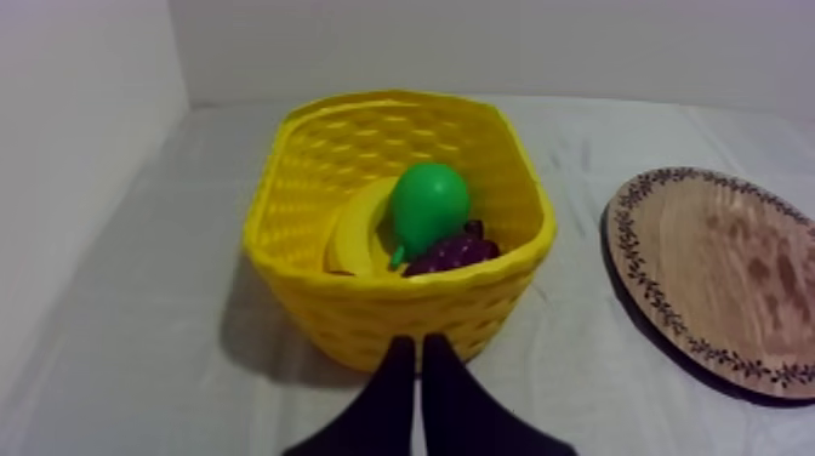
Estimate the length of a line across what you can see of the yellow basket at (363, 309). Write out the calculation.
True span ≈ 17.7 cm
Edges: (243, 245), (552, 210)
Span in pixels = sqrt((552 - 243)^2 + (245 - 210)^2) = 311 px
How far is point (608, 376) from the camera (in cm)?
29.6
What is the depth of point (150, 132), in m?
0.530
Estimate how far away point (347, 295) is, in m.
0.226
